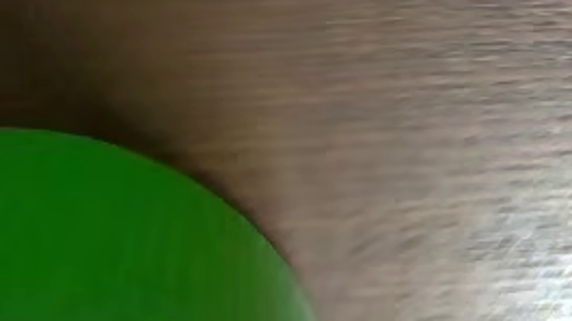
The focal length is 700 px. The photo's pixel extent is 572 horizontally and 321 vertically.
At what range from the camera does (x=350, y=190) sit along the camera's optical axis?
10.6 centimetres

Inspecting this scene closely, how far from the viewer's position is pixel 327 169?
0.105 m

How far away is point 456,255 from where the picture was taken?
0.110 meters

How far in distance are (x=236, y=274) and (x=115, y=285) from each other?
0.82 inches

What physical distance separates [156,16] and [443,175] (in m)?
0.047

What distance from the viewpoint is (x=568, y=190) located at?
0.105 metres

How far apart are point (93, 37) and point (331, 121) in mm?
34

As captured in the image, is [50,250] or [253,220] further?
[253,220]

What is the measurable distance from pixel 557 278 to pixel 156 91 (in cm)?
7.0

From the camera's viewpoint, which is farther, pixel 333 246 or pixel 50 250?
pixel 333 246

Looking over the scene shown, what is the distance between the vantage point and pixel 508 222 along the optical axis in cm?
10.8

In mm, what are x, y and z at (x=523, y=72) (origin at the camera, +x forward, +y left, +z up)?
(99, -33, 12)

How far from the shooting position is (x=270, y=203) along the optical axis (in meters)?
0.107

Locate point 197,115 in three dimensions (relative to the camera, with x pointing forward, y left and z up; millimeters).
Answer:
(102, 12, 6)

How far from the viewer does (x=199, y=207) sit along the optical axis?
0.097m

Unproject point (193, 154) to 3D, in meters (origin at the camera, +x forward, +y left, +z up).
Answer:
(0.104, 0.013, 0.001)

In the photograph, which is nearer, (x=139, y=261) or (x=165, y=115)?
(x=139, y=261)

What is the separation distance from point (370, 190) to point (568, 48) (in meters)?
0.034

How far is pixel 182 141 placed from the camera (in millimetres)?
103

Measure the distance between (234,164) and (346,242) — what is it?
2.2cm

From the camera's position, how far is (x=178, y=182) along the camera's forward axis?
9.9cm
